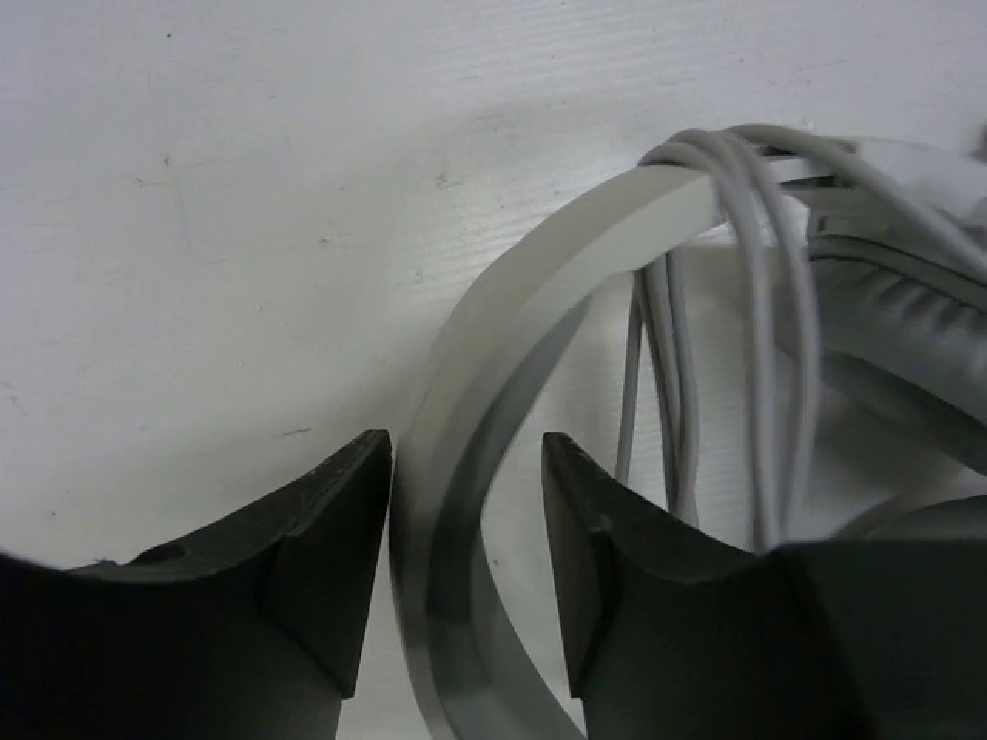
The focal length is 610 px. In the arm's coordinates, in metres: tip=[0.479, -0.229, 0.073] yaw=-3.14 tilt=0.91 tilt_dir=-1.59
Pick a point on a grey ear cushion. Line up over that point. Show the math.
Grey ear cushion: at (930, 355)
Spot straight below the gripper: (473, 444)
Error right in the image: about 0.100 m
Error up in the image: about 0.021 m
Image right, in the arm's axes = (cos(yaw), sin(yaw)) = (cos(-3.14), sin(-3.14)) = (-1.000, -0.002)
Image up, in the arm's axes = (-sin(yaw), cos(yaw)) = (0.002, -1.000)
Move = error right * image right + error up * image up = 0.100 * (-1.000, -0.002) + 0.021 * (0.002, -1.000) = (-0.100, -0.021) m
Target = tip + move = (0.479, -0.229) + (-0.100, -0.021) = (0.379, -0.250) m
Length of the move = sqrt((-0.100)^2 + (-0.021)^2) = 0.102 m
Lined up before moving (within 0.02 m)? 0.102 >= 0.02, so no
